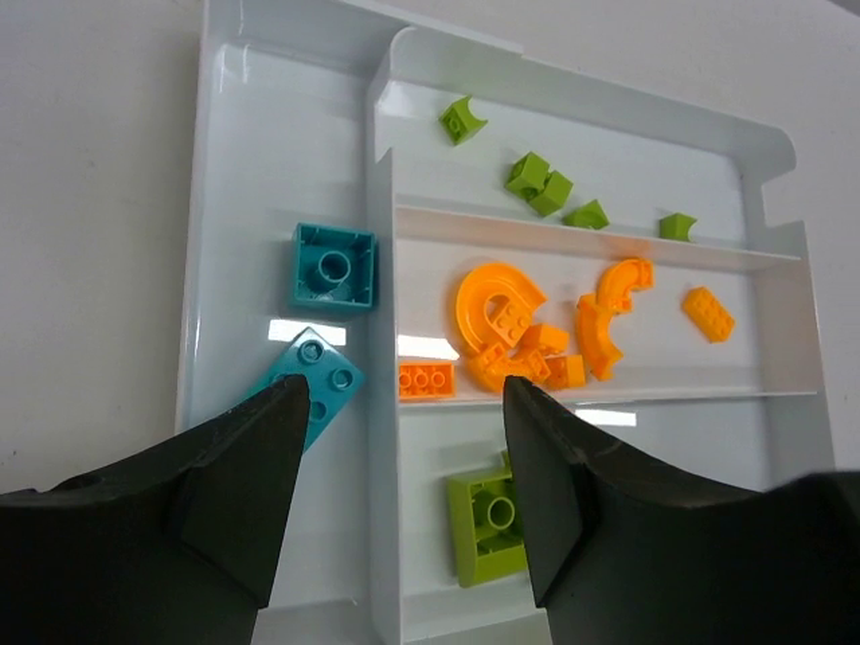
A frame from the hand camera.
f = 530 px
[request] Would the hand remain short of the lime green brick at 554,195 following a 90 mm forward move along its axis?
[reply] yes
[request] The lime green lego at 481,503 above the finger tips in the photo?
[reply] No.
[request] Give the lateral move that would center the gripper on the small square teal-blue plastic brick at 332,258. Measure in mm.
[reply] Around 35 mm to the left.
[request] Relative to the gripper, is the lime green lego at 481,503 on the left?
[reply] no
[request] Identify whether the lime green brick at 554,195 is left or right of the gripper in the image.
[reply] Going by the photo, right.
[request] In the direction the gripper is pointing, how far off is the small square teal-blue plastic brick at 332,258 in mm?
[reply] About 76 mm.
